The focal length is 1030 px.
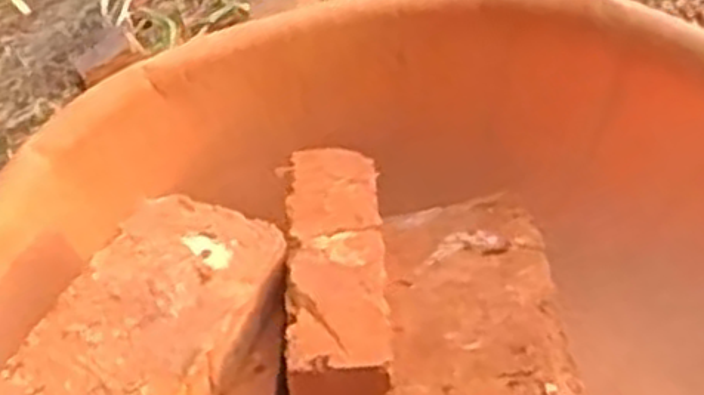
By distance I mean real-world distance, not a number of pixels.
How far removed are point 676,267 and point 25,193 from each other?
323 mm

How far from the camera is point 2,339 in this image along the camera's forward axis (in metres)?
0.47

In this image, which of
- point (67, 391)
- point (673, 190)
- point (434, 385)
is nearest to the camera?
point (67, 391)

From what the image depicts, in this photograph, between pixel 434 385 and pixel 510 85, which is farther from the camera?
pixel 510 85

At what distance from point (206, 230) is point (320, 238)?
54 mm

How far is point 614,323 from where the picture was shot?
531mm

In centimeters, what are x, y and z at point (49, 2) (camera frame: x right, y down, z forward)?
(-26.2, -16.9, 86.9)

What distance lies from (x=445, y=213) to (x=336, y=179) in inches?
2.77

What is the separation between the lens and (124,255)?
0.46 m

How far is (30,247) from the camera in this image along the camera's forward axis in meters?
0.49

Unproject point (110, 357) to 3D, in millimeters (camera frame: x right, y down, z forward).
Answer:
(-101, 67, 419)

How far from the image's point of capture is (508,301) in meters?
0.49

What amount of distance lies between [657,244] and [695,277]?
26 mm

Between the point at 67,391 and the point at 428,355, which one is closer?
the point at 67,391

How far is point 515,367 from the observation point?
45.0 cm

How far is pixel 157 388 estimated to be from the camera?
0.41 metres

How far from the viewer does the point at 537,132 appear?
573 mm

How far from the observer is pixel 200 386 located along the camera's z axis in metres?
0.42

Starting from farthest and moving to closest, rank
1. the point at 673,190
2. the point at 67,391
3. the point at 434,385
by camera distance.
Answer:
the point at 673,190 > the point at 434,385 > the point at 67,391

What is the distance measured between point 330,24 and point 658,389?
240 mm

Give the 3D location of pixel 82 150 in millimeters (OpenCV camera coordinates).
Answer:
(-137, -24, 510)

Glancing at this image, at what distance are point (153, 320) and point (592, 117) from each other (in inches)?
10.26
